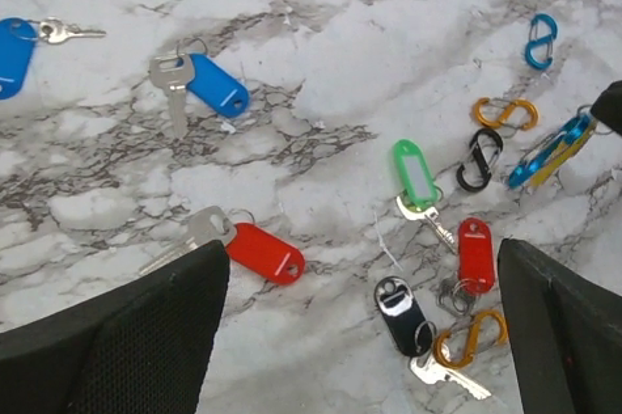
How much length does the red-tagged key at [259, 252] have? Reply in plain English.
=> Best guess, 41 mm.
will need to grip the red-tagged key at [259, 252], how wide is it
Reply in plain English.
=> 21 mm
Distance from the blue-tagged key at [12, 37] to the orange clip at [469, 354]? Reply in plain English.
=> About 312 mm, straight-line.
